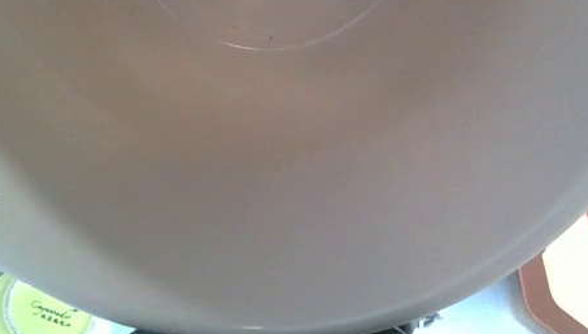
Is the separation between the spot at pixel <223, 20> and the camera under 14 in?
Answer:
yes
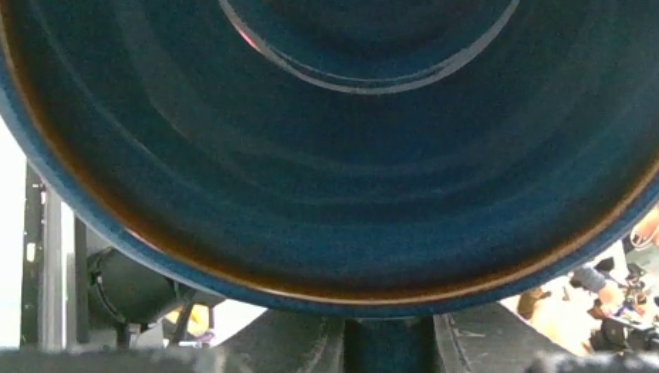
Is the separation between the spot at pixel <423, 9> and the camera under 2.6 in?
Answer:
no
